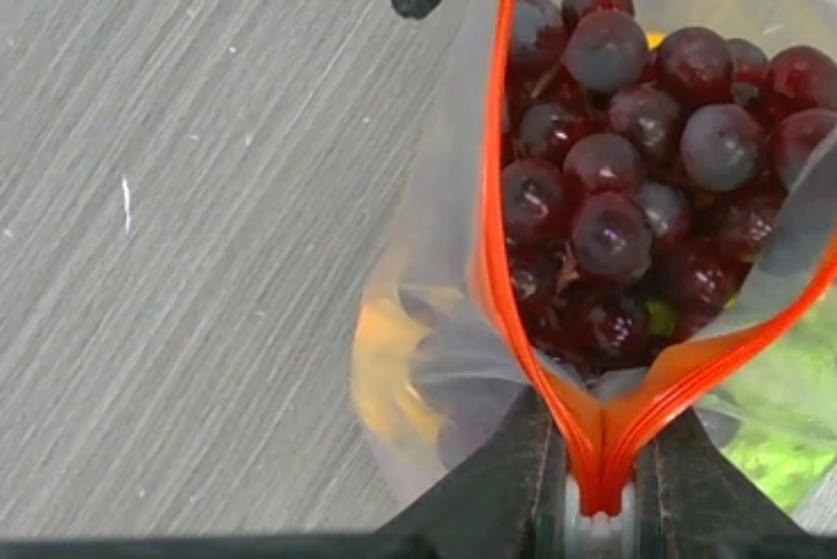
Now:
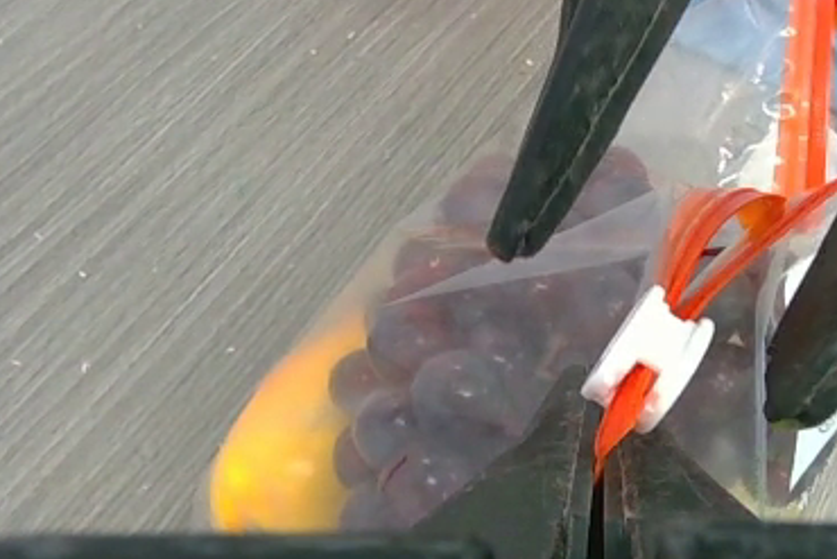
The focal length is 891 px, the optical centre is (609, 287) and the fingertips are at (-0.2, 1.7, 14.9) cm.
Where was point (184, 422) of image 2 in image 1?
[334, 189]
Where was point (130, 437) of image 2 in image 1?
[292, 204]
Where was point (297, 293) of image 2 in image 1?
[421, 59]
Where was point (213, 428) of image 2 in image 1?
[359, 195]
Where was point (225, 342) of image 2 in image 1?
[360, 113]
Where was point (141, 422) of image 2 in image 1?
[299, 190]
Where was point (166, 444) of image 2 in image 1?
[322, 210]
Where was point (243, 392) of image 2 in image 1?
[381, 160]
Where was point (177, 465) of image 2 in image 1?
[333, 228]
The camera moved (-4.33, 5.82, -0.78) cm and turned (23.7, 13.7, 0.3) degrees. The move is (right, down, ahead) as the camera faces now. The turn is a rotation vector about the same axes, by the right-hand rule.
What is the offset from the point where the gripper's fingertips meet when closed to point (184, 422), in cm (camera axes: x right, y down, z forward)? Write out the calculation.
Match in image 1: (334, 189)
Lens distortion: small
With the camera's turn undone = (334, 189) rotated by (-23.7, -13.7, -0.3) degrees = (55, 582)
Disparity in y = 582 - 422 = 160 px
Pixels from centre = 582 - 287 = 295 px
Depth = (focal length * move down - pixels from centre * move ahead) / disparity = (891 * 5.82 - 295 * (-0.78)) / 160 = (5185.62 - (-230.1)) / 160 = 5415.72 / 160 = 33.8 cm
Right of the camera = (x - centre x) * depth / focal length = (184 - 609) * 33.8 / 891 = -16.1 cm
Down from the camera = (y - centre y) * depth / focal length = (422 - 287) * 33.8 / 891 = 5.1 cm
Offset = (right, down, depth) - fingertips = (-16.1, 5.1, 33.8) - (-0.2, 1.7, 14.9) = (-15.9, 3.4, 18.9) cm
Would closing now pinch that exact spot? no
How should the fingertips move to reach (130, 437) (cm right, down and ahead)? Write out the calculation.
Match in image 1: (292, 204)
Lens distortion: small
With the camera's turn undone = (292, 204) rotated by (-23.7, -13.7, -0.3) degrees = (-4, 602)
Disparity in y = 602 - 437 = 165 px
Pixels from centre = 602 - 287 = 315 px
Depth = (focal length * move down - pixels from centre * move ahead) / disparity = (891 * 5.82 - 315 * (-0.78)) / 165 = (5185.62 - (-245.7)) / 165 = 5431.32 / 165 = 32.9 cm
Right of the camera ≈ -17.8 cm
Down from the camera ≈ 5.6 cm
Offset = (right, down, depth) - fingertips = (-17.8, 5.6, 32.9) - (-0.2, 1.7, 14.9) = (-17.6, 3.9, 18.0) cm
Would closing now pinch that exact spot? no
